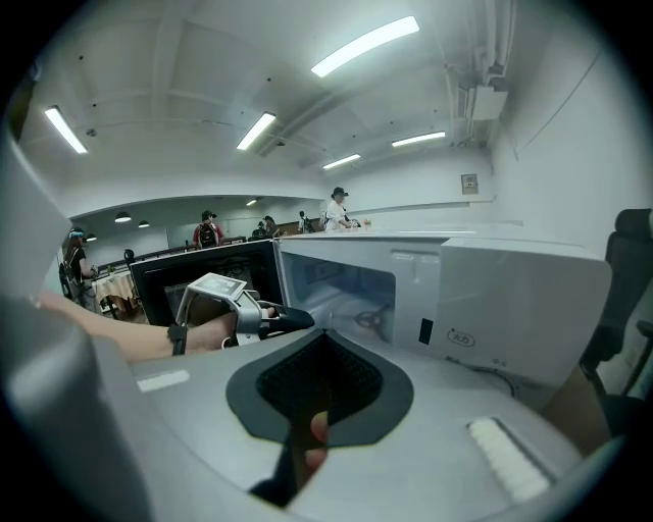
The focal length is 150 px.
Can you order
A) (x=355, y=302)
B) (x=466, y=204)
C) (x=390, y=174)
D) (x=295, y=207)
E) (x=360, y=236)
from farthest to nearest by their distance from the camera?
1. (x=295, y=207)
2. (x=390, y=174)
3. (x=466, y=204)
4. (x=355, y=302)
5. (x=360, y=236)

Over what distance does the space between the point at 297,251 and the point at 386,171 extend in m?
5.52

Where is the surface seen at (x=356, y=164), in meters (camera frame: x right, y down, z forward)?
(1.088, -3.264, 5.118)

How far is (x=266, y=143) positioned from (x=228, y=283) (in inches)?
192.05

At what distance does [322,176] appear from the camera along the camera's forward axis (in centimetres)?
596.0

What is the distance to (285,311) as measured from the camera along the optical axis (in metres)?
0.23

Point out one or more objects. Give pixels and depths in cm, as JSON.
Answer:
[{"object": "turntable plate", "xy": [360, 309], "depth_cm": 39.2}]

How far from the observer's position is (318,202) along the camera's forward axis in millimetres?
6343

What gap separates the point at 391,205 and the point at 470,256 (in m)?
5.47

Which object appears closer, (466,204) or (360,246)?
(360,246)

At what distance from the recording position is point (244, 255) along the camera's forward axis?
323 millimetres

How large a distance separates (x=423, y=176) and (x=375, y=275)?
509.1cm

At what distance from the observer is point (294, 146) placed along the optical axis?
4023 millimetres

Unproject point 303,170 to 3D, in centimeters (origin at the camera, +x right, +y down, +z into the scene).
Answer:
(-86.0, -311.2, 531.8)

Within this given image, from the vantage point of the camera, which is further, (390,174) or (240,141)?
(390,174)

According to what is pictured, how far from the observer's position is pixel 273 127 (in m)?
3.01

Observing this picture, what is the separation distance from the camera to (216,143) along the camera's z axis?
9.974 feet

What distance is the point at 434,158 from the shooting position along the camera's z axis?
361.3 cm
